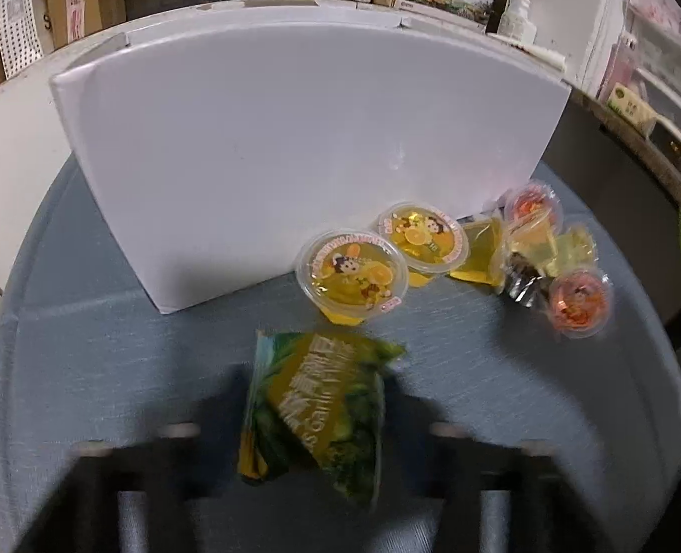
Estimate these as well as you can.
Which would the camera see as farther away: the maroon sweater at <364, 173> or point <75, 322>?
not visible
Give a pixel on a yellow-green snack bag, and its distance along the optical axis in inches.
<316, 415>, 3.6 in
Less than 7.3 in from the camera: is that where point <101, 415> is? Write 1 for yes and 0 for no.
1
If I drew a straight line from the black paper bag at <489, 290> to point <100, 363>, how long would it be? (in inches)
no black paper bag in this image
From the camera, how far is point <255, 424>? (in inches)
3.5
